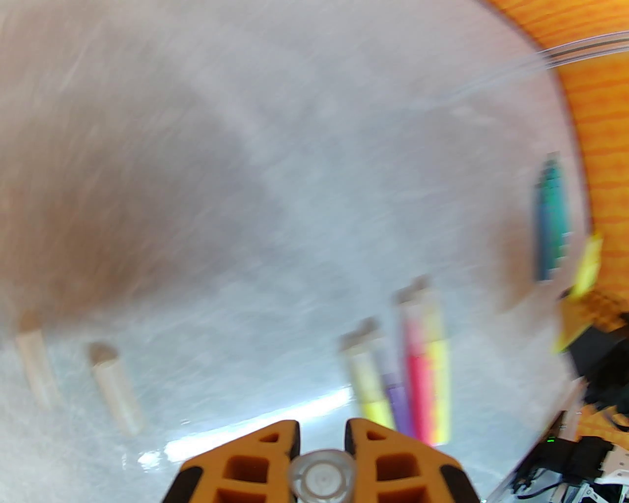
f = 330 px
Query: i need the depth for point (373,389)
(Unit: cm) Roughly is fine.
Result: It's about 19 centimetres away.
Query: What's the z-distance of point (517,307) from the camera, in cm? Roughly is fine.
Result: 29 centimetres.
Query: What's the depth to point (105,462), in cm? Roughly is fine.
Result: It's about 12 centimetres away.
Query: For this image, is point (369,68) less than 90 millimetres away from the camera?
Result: no
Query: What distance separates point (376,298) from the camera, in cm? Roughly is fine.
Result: I'd estimate 20 centimetres.
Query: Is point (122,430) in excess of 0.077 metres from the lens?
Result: yes
